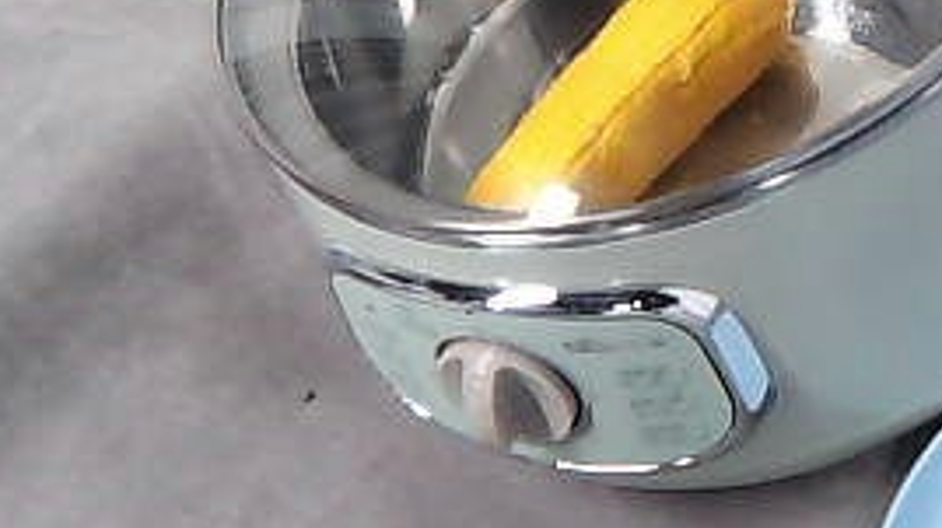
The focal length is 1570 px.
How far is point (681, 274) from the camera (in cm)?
36.7
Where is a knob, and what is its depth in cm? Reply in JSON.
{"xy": [513, 396], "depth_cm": 40.1}
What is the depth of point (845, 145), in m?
0.350
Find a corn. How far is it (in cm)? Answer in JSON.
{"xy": [698, 29], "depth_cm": 45.4}
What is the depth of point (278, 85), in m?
0.449
